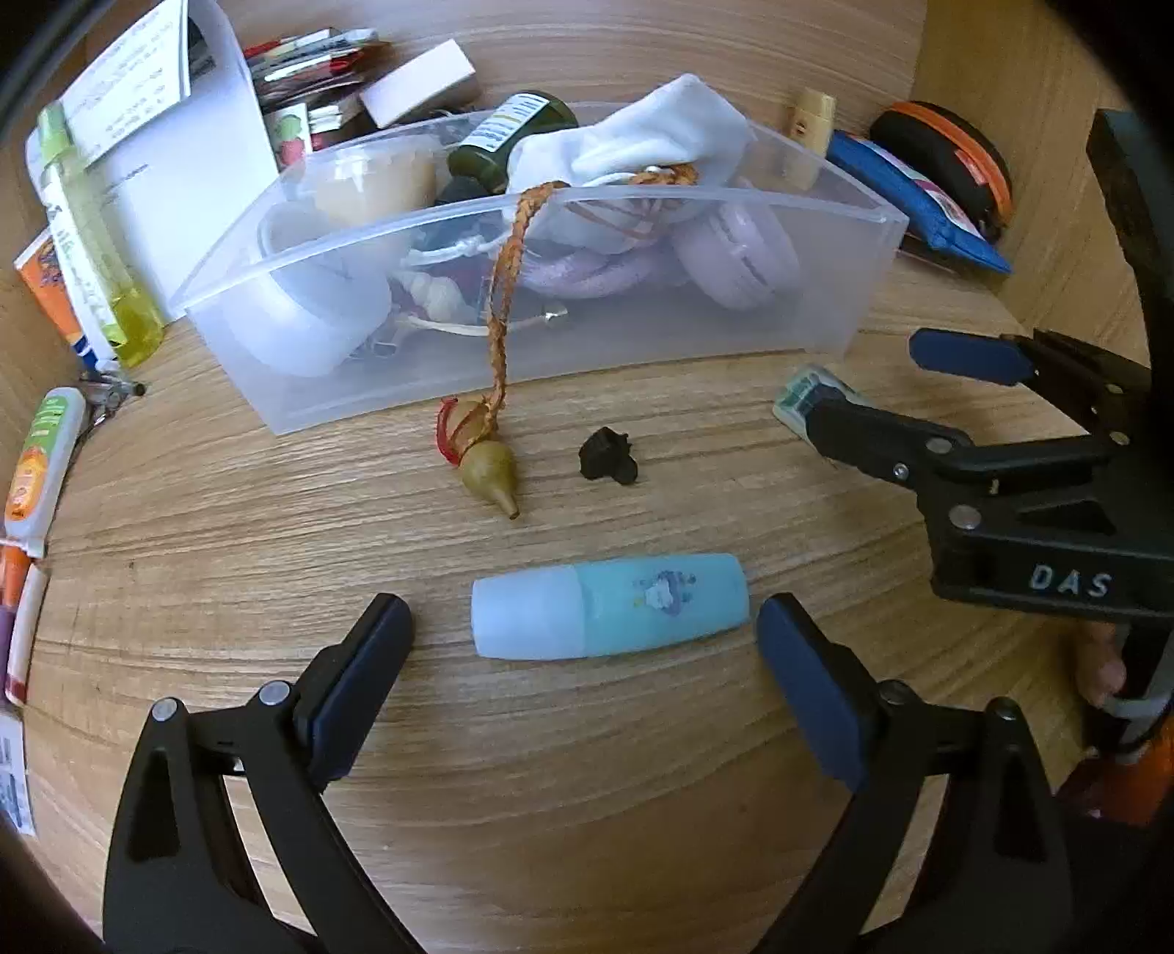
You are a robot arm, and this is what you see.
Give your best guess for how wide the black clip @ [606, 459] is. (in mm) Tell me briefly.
The black clip @ [606, 459] is roughly 18 mm across.
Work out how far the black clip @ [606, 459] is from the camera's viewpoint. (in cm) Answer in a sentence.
In camera coordinates, the black clip @ [606, 459] has a depth of 13.9 cm.
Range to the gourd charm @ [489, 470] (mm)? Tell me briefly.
The gourd charm @ [489, 470] sits 128 mm from the camera.
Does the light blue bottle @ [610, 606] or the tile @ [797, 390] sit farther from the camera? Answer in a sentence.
Looking at the light blue bottle @ [610, 606] and the tile @ [797, 390], the one further back is the tile.
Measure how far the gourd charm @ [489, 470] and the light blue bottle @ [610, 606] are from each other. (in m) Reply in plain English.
Straight-line distance, the gourd charm @ [489, 470] to the light blue bottle @ [610, 606]: 0.052 m.
